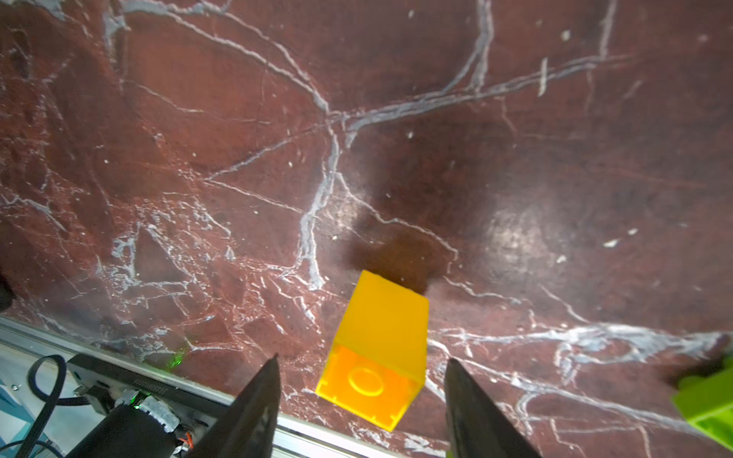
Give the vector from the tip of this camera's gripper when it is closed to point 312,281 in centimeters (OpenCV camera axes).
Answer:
(-2.6, -2.3, 3.9)

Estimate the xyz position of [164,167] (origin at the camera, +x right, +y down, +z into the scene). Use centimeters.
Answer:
(-9.9, -2.7, 13.0)

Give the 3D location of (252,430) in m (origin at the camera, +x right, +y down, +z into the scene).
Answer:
(-0.031, 0.055, 0.073)

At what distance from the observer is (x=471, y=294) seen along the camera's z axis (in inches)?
4.45

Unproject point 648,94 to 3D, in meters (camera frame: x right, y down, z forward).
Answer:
(0.081, -0.034, 0.073)

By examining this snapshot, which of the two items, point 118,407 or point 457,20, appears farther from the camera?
point 118,407

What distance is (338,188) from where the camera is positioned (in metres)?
0.109

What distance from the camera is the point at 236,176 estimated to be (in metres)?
0.121

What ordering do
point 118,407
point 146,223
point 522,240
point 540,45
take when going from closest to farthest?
point 540,45, point 522,240, point 146,223, point 118,407

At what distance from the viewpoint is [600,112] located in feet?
0.252

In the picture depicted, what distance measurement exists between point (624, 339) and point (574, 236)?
0.050m

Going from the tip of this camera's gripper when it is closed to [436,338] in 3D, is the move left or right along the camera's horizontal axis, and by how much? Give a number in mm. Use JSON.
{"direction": "right", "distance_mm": 37}

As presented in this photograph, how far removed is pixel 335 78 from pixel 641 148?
0.326 ft

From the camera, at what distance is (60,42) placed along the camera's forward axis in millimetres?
117

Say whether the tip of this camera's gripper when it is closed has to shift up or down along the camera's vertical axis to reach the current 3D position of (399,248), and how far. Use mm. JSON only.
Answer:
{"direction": "up", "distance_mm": 41}

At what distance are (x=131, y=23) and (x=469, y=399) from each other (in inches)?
7.02

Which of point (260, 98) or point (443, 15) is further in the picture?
point (260, 98)

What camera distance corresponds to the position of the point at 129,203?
0.148 metres

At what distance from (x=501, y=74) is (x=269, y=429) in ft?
0.427

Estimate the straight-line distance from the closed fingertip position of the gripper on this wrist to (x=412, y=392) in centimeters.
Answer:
1.9

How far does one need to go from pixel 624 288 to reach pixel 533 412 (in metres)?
0.077

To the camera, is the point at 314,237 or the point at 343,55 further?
the point at 314,237

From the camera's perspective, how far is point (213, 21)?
9.5 cm

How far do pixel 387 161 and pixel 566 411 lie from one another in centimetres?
14.3

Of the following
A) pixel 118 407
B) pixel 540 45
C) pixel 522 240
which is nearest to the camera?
pixel 540 45

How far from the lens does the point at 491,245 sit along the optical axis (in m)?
0.102

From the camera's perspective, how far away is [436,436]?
15.9cm
